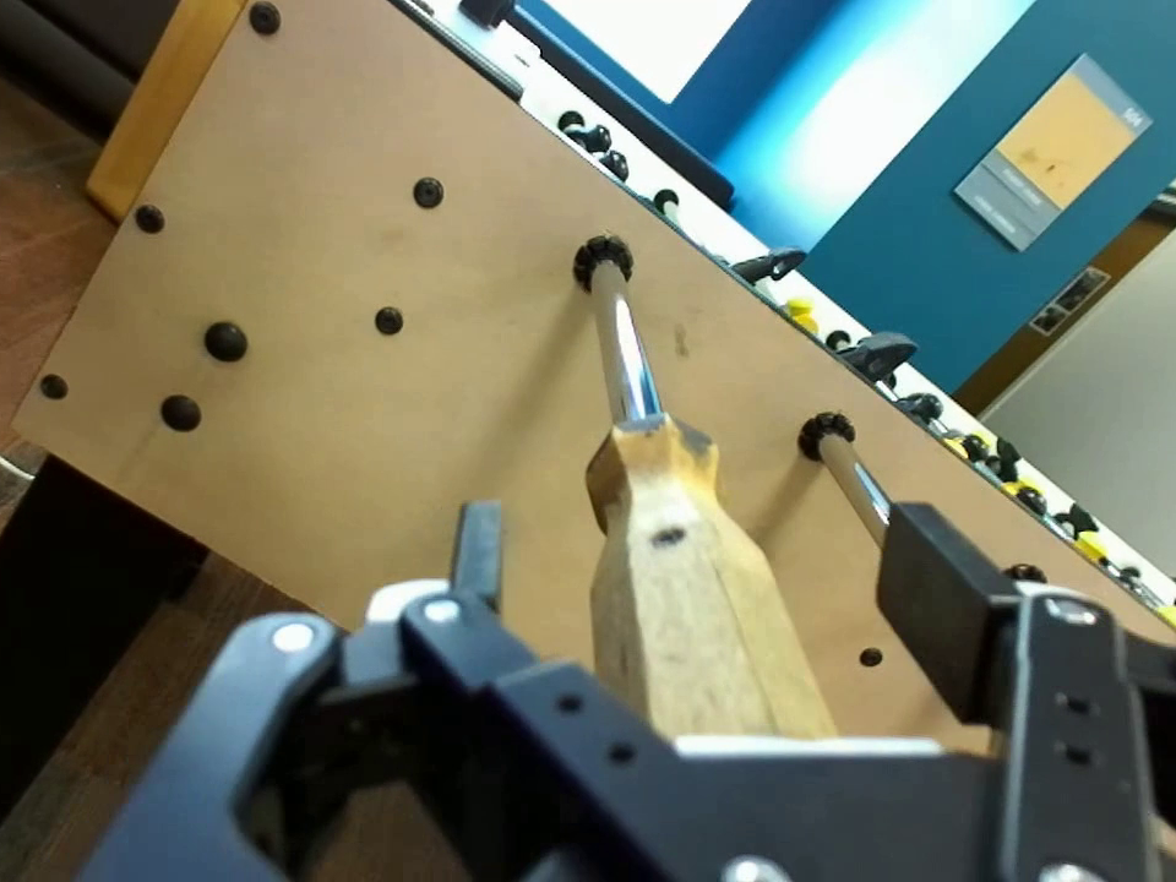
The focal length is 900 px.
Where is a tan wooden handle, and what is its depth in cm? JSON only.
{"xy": [702, 663], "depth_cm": 13.5}
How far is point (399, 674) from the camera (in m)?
0.12
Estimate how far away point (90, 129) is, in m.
2.35
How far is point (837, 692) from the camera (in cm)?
55.3
